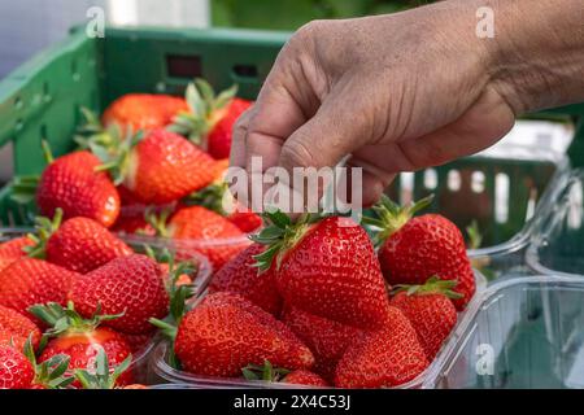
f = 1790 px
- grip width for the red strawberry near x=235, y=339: 35 millimetres
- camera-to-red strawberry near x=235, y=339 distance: 767 millimetres
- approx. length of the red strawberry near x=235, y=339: 57 millimetres
